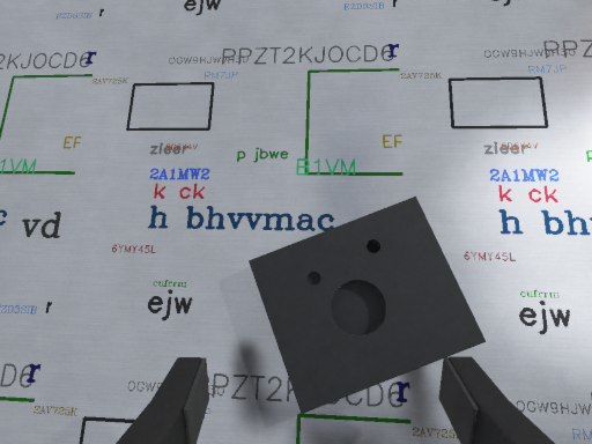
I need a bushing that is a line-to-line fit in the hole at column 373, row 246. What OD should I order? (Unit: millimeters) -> 6 mm.
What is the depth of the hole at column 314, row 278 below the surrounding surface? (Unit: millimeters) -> 3 mm.
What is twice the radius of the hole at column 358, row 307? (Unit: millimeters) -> 24 mm.
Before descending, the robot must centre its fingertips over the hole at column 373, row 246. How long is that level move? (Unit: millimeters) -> 58 mm.
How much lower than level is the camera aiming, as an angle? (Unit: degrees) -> 75 deg.
